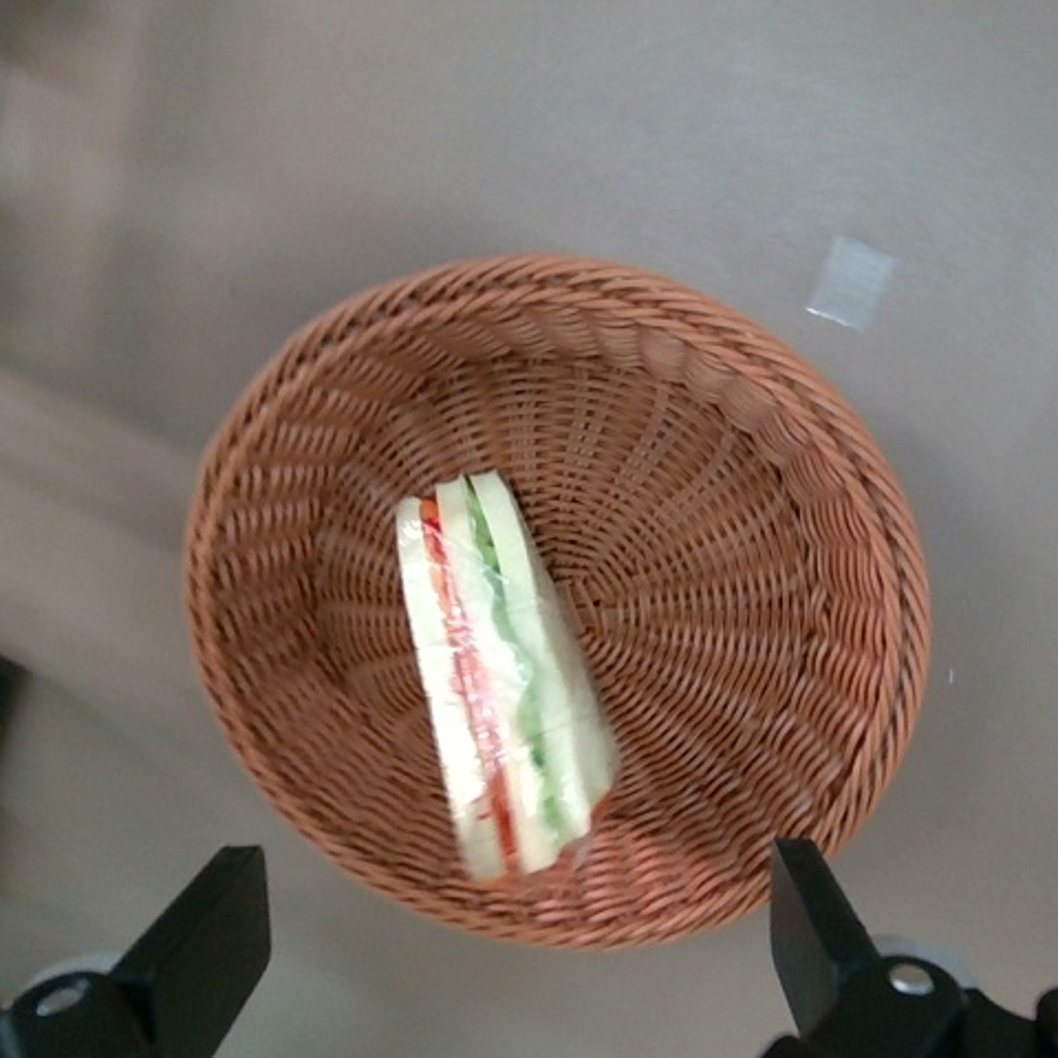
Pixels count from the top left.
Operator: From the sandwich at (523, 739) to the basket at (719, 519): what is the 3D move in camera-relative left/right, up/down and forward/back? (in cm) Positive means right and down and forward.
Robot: [7.8, -7.8, 6.2]
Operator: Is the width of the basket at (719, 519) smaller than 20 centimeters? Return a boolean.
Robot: False
